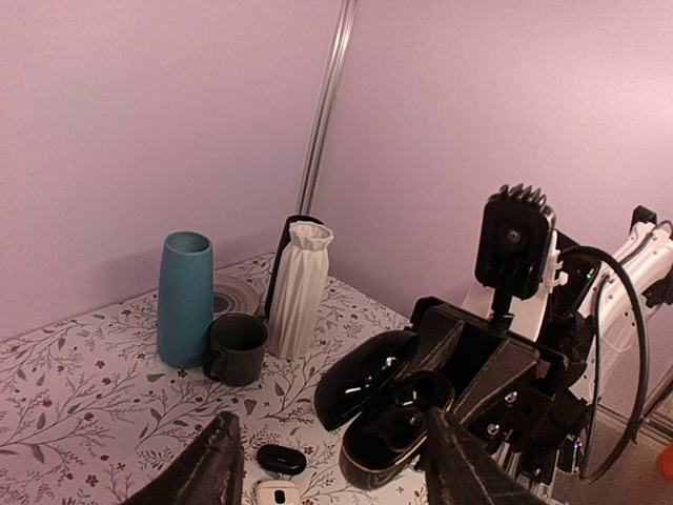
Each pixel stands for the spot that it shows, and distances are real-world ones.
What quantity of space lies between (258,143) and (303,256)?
0.367 metres

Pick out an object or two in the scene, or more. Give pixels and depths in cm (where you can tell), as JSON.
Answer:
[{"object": "teal vase", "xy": [185, 298], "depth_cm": 47.5}, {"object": "dark mug", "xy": [236, 348]}, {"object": "white ribbed vase", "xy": [298, 286], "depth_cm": 55.3}, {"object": "case", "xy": [398, 433], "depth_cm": 10.6}]

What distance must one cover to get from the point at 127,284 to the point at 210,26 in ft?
1.711

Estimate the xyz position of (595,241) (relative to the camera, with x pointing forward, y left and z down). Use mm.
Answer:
(591, -528, -12)

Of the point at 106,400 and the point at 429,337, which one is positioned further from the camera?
the point at 106,400

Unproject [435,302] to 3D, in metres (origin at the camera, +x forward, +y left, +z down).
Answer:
(0.211, -0.062, 0.033)

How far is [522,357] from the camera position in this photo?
154mm

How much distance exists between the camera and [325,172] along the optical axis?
95.0 cm

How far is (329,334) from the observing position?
71.6 cm

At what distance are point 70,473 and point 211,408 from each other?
0.765 feet

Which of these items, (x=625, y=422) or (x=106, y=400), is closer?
(x=106, y=400)

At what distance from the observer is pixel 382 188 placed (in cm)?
86.1

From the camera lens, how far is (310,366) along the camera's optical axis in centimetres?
61.8

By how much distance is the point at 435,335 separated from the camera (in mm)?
172

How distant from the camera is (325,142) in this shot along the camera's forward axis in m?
0.928

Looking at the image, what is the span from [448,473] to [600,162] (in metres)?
0.724

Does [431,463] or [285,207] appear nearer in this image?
[431,463]

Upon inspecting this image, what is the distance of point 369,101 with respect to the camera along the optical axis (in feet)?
2.712
